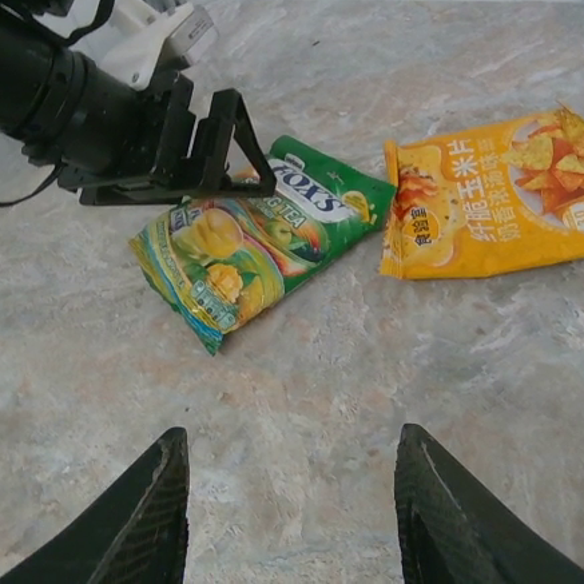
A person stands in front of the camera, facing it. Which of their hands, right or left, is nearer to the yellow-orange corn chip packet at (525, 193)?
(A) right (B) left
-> (B) left
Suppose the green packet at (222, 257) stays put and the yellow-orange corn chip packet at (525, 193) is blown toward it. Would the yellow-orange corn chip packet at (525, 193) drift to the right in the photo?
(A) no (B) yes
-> (A) no
